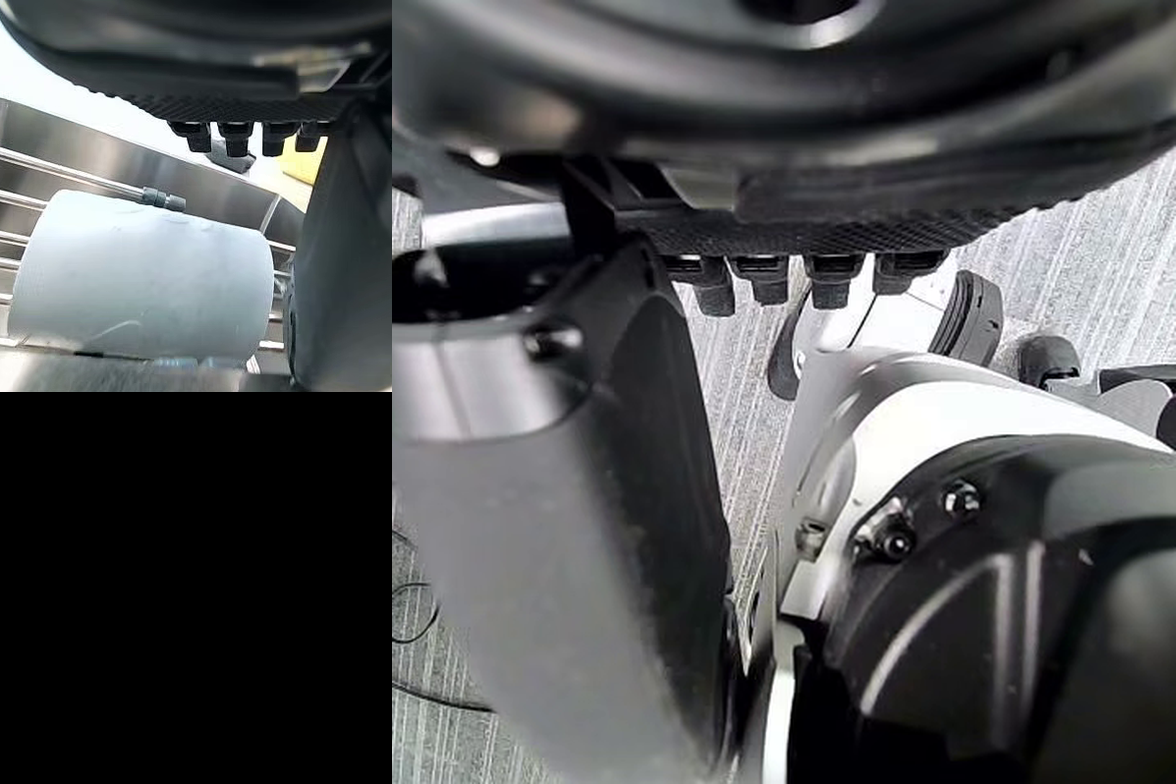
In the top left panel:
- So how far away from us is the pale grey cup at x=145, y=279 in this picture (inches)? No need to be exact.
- Roughly 6 in
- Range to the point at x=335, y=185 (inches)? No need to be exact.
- Roughly 2 in
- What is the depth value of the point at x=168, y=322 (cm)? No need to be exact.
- Roughly 15 cm
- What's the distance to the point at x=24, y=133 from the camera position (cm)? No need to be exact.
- Roughly 38 cm
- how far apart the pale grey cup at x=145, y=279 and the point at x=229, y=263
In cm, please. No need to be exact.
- Roughly 5 cm
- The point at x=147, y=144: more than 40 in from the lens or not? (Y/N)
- N
